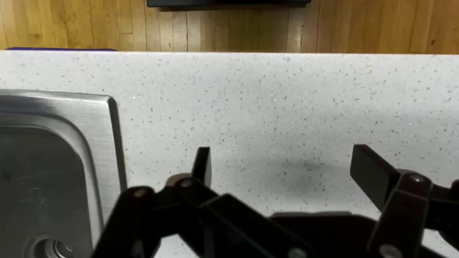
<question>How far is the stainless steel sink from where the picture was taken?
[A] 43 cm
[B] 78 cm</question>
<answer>A</answer>
